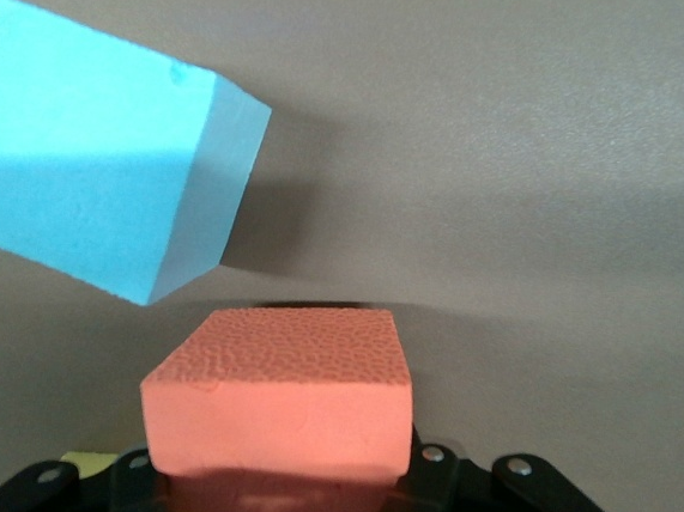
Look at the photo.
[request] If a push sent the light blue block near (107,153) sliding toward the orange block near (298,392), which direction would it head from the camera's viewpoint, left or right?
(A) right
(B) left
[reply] (A) right
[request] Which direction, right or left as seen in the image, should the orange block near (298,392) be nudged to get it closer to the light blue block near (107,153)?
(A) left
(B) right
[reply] (A) left
